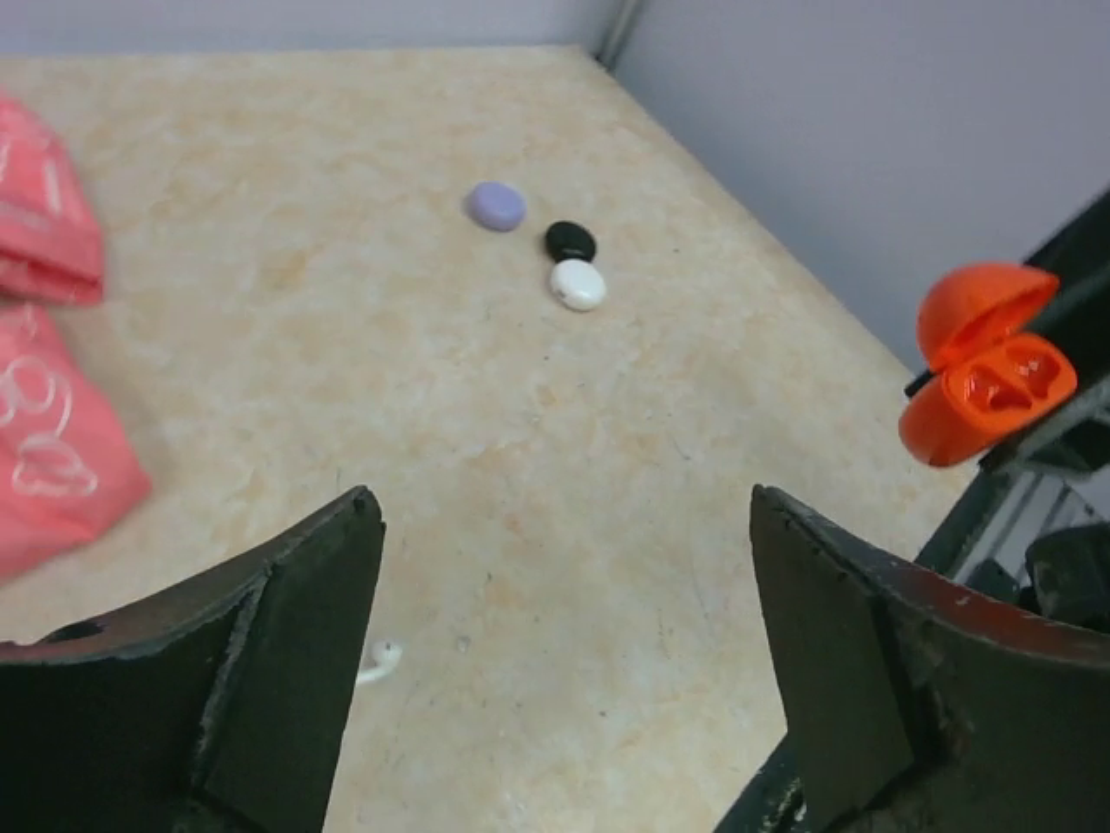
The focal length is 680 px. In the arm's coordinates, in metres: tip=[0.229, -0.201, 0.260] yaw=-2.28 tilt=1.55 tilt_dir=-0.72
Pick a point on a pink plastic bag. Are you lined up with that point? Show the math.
Pink plastic bag: pixel (71, 472)
Going straight down, the gripper lands at: (391, 754)
Error right in the image ≈ -0.168 m
Error up in the image ≈ 0.091 m
Image right, in the arm's axes = (cos(yaw), sin(yaw)) = (cos(-2.28), sin(-2.28)) = (-0.651, -0.759)
Image up, in the arm's axes = (-sin(yaw), cos(yaw)) = (0.759, -0.651)
Move = error right × image right + error up × image up = -0.168 × (-0.651, -0.759) + 0.091 × (0.759, -0.651) = (0.178, 0.068) m
Target = tip + move = (0.229, -0.201) + (0.178, 0.068) = (0.407, -0.133) m
Distance to move = √(0.178² + 0.068²) = 0.191 m
Lined up (within 0.02 m)? 0.191 ≥ 0.02, so no
